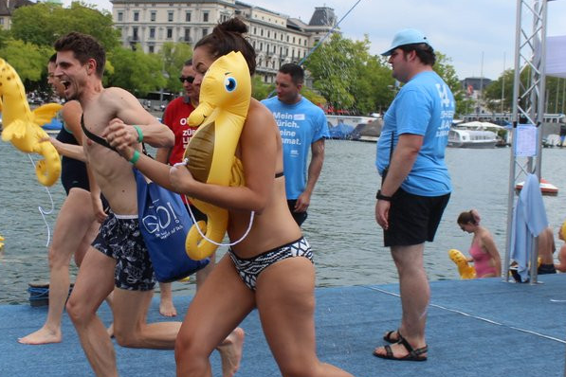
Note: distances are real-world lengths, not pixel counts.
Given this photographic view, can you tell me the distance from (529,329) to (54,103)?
14.4 ft

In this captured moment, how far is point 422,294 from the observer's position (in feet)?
17.9

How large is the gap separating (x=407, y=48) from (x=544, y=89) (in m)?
3.69

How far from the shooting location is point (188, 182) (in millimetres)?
3105

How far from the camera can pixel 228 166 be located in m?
3.17

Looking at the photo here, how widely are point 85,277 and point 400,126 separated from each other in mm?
2548

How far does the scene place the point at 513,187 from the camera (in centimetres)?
892

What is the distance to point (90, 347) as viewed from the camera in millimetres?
4101

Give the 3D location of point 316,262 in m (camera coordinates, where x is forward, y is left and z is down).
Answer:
(14.28, -0.60, 1.39)

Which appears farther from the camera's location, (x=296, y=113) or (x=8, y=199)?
(x=8, y=199)

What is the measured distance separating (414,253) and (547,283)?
13.4 feet

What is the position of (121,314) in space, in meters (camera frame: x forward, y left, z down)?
(4.05, 0.88, 0.69)

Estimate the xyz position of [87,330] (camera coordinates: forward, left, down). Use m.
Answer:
(4.09, 1.08, 0.78)

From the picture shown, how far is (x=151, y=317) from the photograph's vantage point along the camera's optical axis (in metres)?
6.72

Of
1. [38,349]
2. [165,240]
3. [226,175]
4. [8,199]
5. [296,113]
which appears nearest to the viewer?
[226,175]

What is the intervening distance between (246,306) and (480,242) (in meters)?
7.98

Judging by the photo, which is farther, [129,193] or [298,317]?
[129,193]

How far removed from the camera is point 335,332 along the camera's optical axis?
6244mm

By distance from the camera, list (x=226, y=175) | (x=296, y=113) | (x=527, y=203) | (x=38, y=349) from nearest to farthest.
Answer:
(x=226, y=175)
(x=38, y=349)
(x=296, y=113)
(x=527, y=203)

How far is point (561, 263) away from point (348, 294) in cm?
493

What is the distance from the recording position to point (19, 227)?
1678 cm

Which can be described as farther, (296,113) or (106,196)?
(296,113)

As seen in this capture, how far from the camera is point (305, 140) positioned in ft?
21.7
